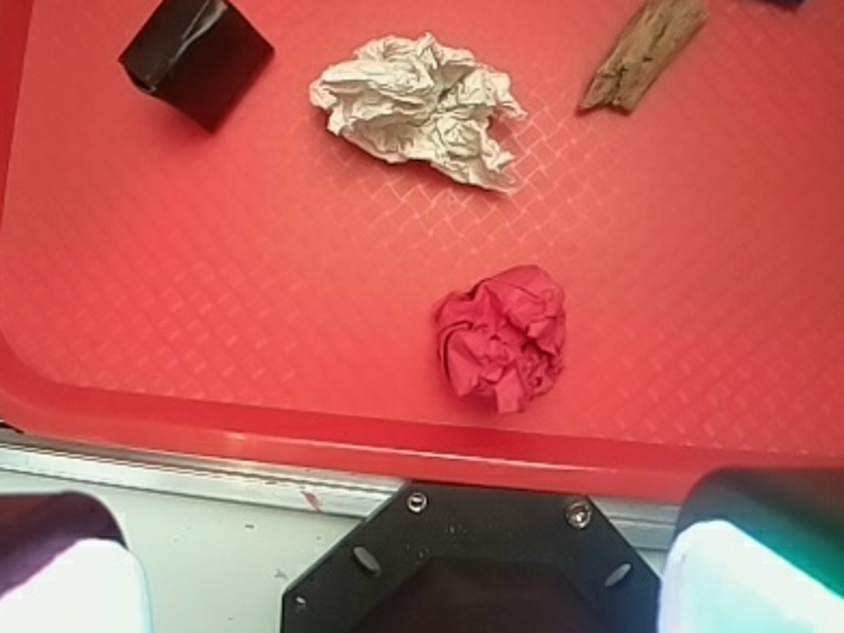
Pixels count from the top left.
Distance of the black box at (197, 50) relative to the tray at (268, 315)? 10.4 cm.
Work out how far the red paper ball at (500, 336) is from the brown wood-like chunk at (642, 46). 12.7 cm.
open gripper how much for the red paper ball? 4.8 cm.
